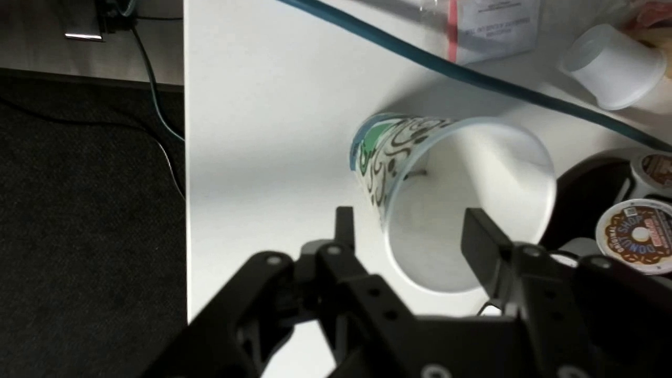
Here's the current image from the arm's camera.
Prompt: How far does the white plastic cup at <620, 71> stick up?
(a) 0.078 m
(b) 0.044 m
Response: b

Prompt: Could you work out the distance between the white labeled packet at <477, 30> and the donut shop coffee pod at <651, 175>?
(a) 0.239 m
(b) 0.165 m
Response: b

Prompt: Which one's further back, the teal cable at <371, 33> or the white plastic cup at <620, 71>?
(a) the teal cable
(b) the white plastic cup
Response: b

